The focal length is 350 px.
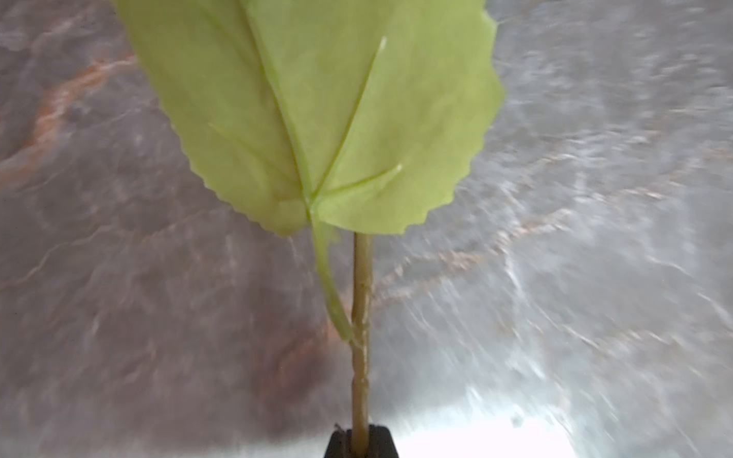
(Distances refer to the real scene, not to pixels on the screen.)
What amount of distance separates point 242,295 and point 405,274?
0.183 feet

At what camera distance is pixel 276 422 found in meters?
0.11

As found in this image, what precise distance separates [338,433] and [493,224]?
3.25 inches

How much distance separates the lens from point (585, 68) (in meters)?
0.13

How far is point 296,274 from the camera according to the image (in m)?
0.12

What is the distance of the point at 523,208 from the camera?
4.99 inches

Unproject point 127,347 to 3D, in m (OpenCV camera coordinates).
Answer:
(-0.078, 0.036, 0.110)

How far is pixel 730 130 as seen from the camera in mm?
137

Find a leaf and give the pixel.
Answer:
(308, 86)

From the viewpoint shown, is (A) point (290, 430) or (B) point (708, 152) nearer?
(A) point (290, 430)

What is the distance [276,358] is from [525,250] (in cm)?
9.5

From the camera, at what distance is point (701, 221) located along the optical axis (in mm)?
134

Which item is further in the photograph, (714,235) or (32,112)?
(714,235)

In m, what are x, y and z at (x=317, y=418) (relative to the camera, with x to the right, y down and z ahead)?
(-0.017, 0.061, 0.115)

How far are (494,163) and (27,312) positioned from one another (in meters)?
0.16

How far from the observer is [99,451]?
0.11m

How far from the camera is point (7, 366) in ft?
0.35
